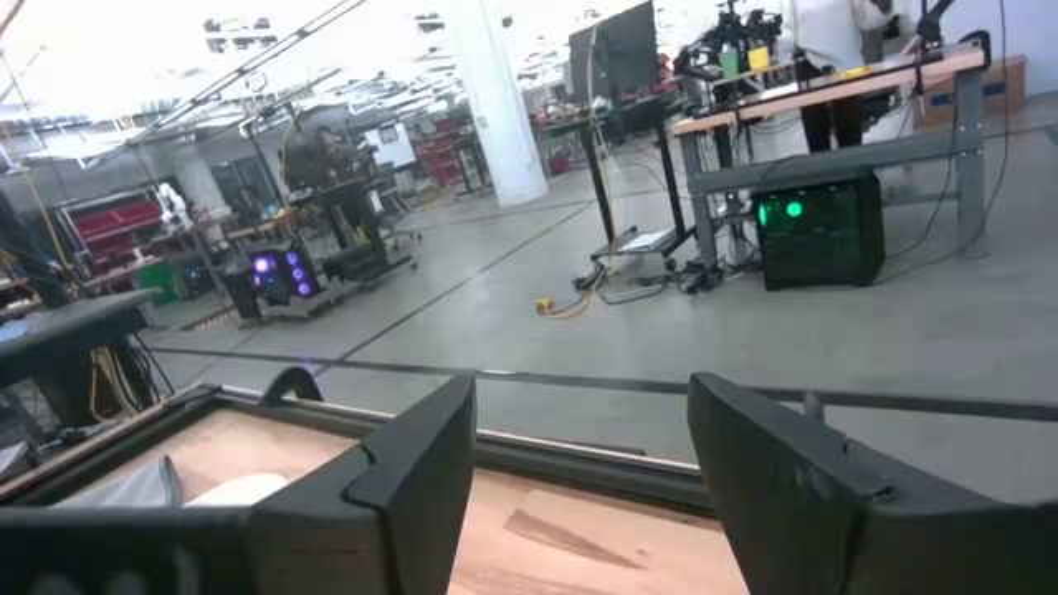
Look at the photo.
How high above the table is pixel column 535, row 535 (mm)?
0 millimetres
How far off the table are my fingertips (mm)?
197 millimetres
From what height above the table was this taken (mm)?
252 millimetres
